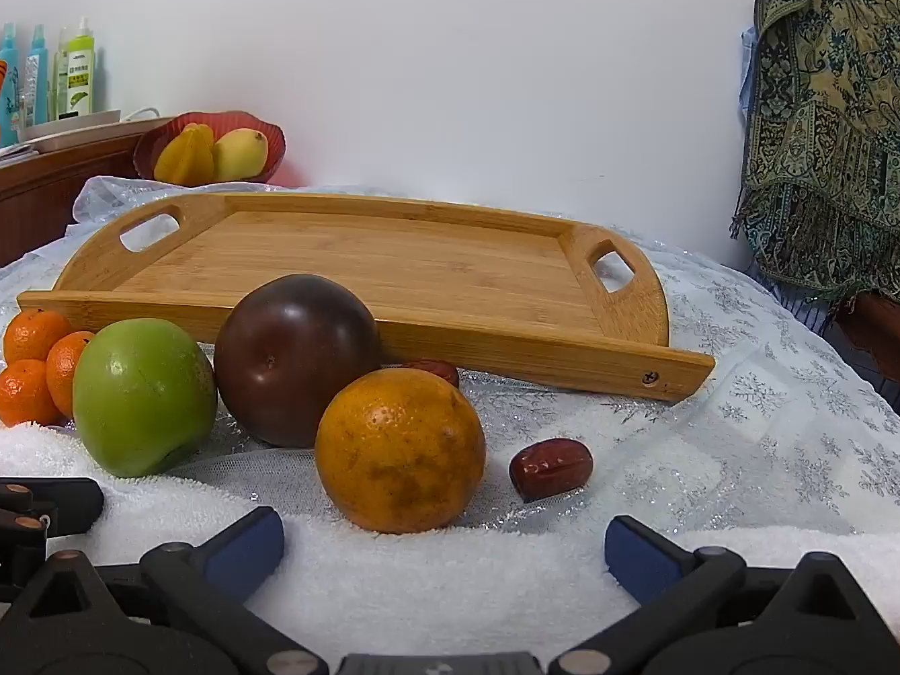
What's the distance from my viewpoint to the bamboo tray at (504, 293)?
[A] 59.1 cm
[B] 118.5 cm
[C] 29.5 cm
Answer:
C
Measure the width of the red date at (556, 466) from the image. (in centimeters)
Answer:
2.0 cm
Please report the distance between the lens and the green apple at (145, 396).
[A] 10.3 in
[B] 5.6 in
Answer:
B
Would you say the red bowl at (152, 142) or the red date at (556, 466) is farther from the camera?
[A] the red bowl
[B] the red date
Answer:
A
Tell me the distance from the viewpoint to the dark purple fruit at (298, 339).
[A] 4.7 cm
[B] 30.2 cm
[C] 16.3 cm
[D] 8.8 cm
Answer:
C
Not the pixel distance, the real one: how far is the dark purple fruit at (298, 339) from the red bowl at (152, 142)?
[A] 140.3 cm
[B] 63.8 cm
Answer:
B
